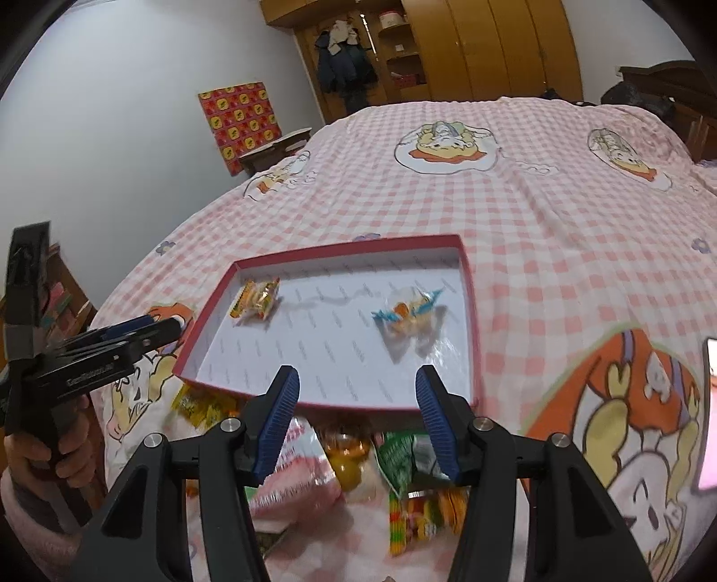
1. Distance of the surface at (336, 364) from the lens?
About 231 mm.
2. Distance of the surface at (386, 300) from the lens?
About 263 mm.
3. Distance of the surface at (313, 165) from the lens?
About 691 mm.
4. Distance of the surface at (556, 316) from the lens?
About 193 mm.
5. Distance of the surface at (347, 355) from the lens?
About 234 mm.
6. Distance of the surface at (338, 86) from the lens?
About 2555 mm.
